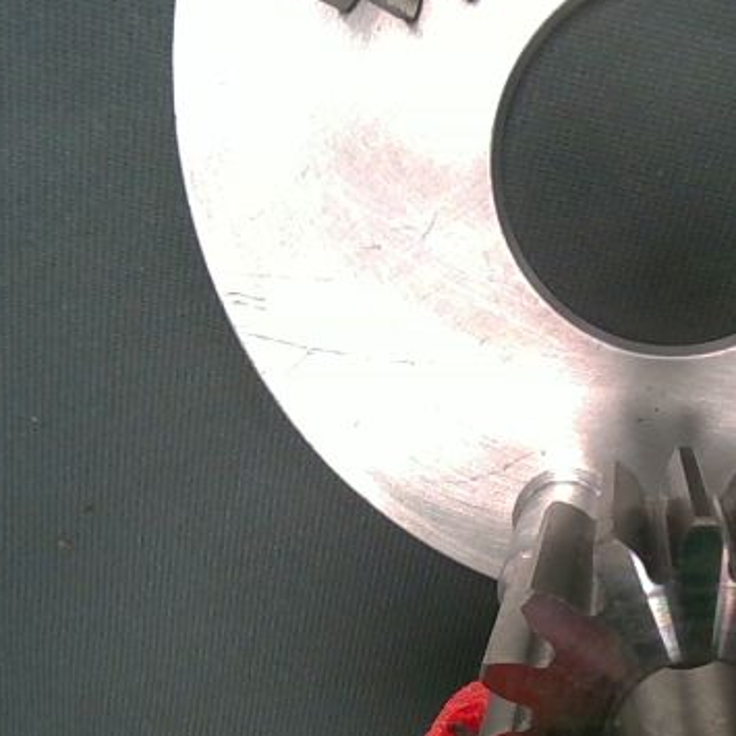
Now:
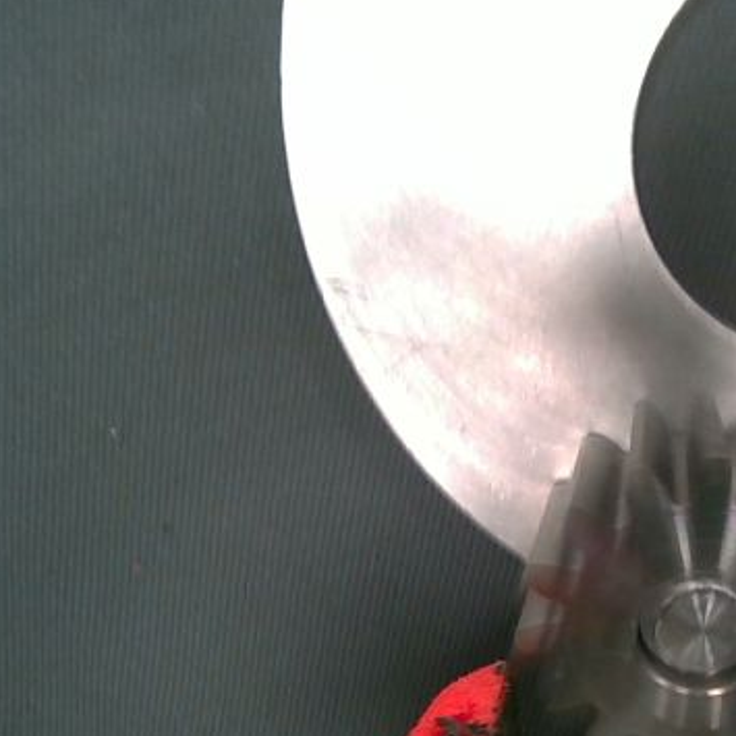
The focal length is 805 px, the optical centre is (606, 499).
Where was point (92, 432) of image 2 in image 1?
[15, 423]
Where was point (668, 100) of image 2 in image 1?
[525, 125]
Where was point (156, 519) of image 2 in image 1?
[78, 502]
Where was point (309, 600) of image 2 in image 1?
[223, 576]
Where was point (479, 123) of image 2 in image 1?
[354, 146]
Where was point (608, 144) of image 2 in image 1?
[471, 164]
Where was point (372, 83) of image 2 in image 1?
[255, 110]
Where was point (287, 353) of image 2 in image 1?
[192, 351]
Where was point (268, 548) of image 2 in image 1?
[183, 529]
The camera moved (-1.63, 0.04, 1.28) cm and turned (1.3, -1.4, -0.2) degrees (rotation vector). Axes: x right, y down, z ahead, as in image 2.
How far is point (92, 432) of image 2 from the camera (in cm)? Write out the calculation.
Same point in image 1: (15, 423)
Lens distortion: too large to triangulate
Depth: about 12.0 cm
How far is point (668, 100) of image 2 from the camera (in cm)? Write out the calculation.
Same point in image 1: (525, 125)
Lens distortion: small
With the camera's turn undone = (525, 125) rotated by (-1.3, 1.4, 0.2) degrees = (547, 148)
Shift in x = 547 - 668 = -121 px
Pixels from centre = 547 - 606 = -59 px
Depth = (focal length * move right - pixels from centre * move ahead) / shift = (805 * (-1.63) - (-59) * 1.28) / (-121) = (-1312.15 - (-75.52)) / (-121) = -1236.63 / (-121) = 10.2 cm
